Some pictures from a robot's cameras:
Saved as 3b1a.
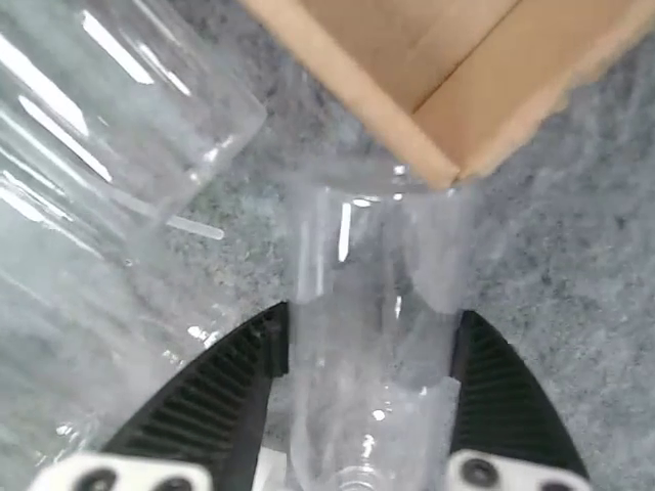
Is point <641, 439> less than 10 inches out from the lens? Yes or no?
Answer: yes
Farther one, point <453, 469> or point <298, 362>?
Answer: As for point <453, 469> and point <298, 362>, the farther away is point <298, 362>.
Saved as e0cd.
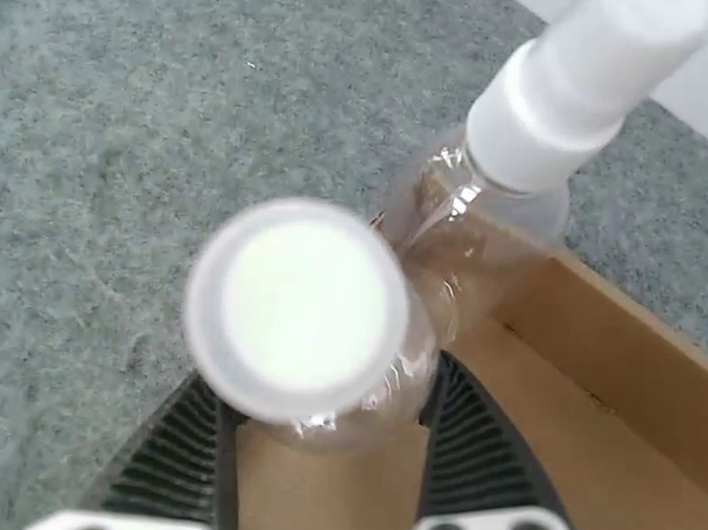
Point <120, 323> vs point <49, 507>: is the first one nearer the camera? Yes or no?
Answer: no
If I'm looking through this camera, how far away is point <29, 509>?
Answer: Point <29, 509> lies at roughly 6.2 inches from the camera.
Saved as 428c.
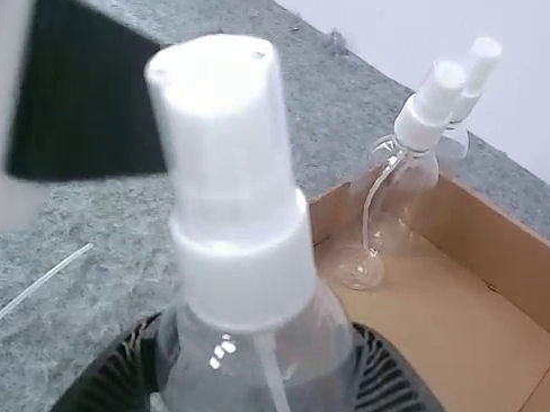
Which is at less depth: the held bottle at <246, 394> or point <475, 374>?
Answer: Depth-wise, of the held bottle at <246, 394> and point <475, 374>, the nearer is the held bottle at <246, 394>.
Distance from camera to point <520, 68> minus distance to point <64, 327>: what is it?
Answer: Measured from the camera, point <520, 68> sits behind point <64, 327> by 6.8 inches.
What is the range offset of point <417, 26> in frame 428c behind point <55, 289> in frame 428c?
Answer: Behind point <55, 289> in frame 428c, at a greater camera distance, sits point <417, 26> in frame 428c, by 8.0 inches.
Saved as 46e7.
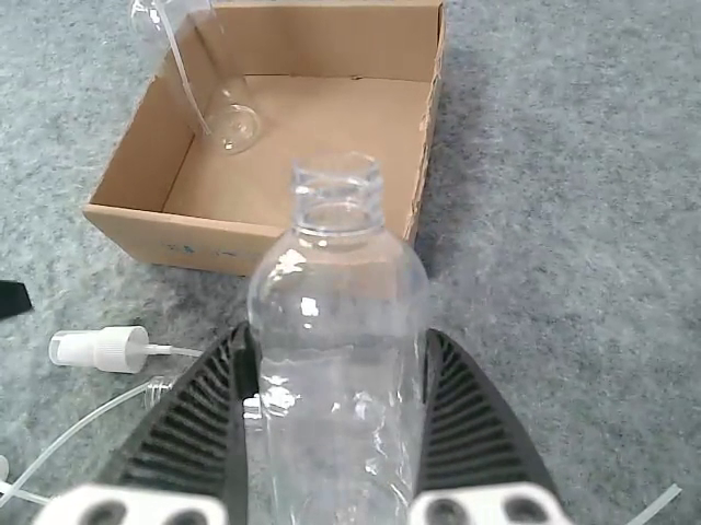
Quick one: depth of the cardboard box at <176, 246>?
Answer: Relative to the camera, the cardboard box at <176, 246> sits at a depth of 9.7 inches.
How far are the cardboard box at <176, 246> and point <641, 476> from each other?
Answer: Point <641, 476> lies at a distance from the cardboard box at <176, 246> of about 9.0 inches.
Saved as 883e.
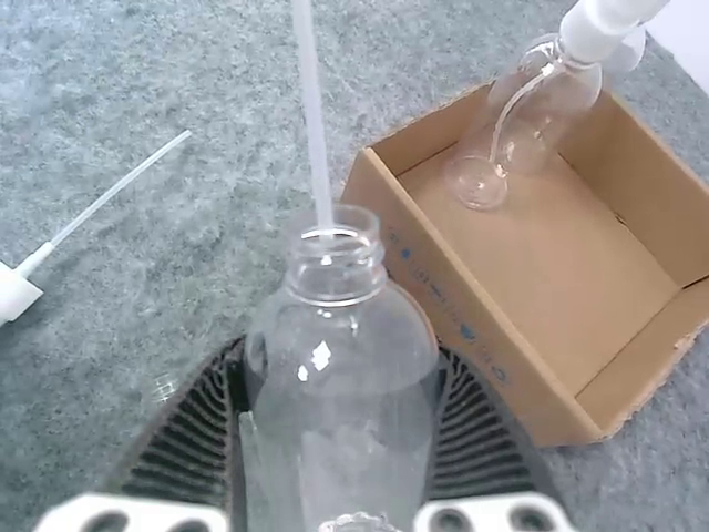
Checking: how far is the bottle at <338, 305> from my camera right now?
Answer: The z-distance from the camera to the bottle at <338, 305> is 4.3 inches.
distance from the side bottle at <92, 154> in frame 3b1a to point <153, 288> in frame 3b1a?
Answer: The Euclidean distance from the side bottle at <92, 154> in frame 3b1a to point <153, 288> in frame 3b1a measures 1.6 inches.
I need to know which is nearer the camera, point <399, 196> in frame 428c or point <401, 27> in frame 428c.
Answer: Out of point <399, 196> in frame 428c and point <401, 27> in frame 428c, closest to the camera is point <399, 196> in frame 428c.
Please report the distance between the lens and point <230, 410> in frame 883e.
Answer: Seen from the camera, point <230, 410> in frame 883e lies at a depth of 4.1 inches.
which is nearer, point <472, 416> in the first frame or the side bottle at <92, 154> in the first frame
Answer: Between point <472, 416> in the first frame and the side bottle at <92, 154> in the first frame, the one more in the foreground is point <472, 416> in the first frame.
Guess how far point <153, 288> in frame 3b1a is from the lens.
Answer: The camera is separated from point <153, 288> in frame 3b1a by 5.3 inches.
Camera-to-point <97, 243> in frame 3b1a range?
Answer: The camera's distance to point <97, 243> in frame 3b1a comes out to 5.1 inches.
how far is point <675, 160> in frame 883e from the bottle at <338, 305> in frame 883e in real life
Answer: In the real scene, the bottle at <338, 305> in frame 883e and point <675, 160> in frame 883e are separated by 10.0 inches, point to point.
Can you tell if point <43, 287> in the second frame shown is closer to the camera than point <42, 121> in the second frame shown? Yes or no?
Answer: yes
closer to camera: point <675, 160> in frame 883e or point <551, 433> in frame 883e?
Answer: Of point <675, 160> in frame 883e and point <551, 433> in frame 883e, the camera is closer to point <551, 433> in frame 883e.
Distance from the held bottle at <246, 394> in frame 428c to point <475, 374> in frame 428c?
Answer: A string stretched from point <475, 374> in frame 428c to the held bottle at <246, 394> in frame 428c would measure 9.5 inches.
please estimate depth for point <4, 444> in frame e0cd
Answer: By my estimate, point <4, 444> in frame e0cd is 6.5 inches from the camera.
